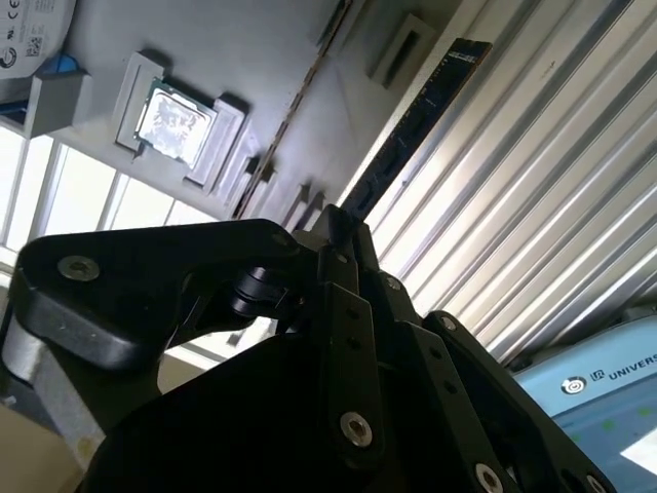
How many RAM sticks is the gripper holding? Just one
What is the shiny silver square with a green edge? A processor chip
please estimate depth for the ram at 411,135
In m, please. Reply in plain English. 0.132 metres.
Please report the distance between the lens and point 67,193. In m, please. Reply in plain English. Around 0.264 metres.
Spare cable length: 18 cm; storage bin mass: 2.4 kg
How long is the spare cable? The spare cable is 18 cm long.
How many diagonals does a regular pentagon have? A regular pentagon has five diagonals.
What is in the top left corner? A hard drive
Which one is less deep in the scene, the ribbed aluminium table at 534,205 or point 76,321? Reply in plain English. Point 76,321 is nearer the lens.
